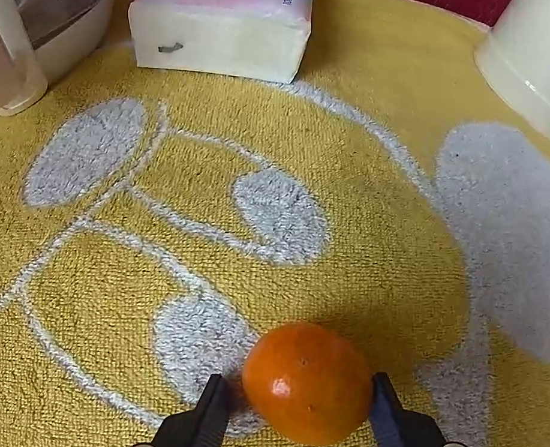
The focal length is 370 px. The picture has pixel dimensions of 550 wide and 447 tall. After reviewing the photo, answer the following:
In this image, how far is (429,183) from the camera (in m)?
0.174

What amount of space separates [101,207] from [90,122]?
58 millimetres

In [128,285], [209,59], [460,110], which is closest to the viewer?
[128,285]

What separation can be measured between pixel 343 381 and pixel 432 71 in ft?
0.742

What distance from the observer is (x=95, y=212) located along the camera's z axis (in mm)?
140

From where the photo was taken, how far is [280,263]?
0.137m

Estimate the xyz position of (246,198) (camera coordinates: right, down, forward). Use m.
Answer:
(-0.012, -0.010, 0.150)

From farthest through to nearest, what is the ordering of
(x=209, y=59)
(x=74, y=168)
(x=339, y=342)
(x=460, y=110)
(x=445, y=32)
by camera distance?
(x=445, y=32), (x=460, y=110), (x=209, y=59), (x=74, y=168), (x=339, y=342)

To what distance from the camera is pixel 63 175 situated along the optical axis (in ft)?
0.492

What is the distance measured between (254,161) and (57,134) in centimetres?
10.4

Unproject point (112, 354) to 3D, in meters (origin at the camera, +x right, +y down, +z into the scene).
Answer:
(-0.059, 0.044, 0.117)

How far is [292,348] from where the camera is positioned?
0.322 feet

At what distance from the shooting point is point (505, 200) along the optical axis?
0.588 ft

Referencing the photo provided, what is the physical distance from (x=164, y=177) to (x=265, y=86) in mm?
80

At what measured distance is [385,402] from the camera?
0.306ft

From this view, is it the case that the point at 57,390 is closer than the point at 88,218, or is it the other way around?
the point at 57,390

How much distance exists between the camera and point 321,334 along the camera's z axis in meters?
0.104

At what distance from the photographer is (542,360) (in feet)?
0.448

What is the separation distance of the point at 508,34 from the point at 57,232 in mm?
321

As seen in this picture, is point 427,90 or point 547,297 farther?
point 427,90

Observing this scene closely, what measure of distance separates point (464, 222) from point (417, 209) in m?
0.028

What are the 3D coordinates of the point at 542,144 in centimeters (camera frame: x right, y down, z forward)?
(19.5, -6.9, 21.9)
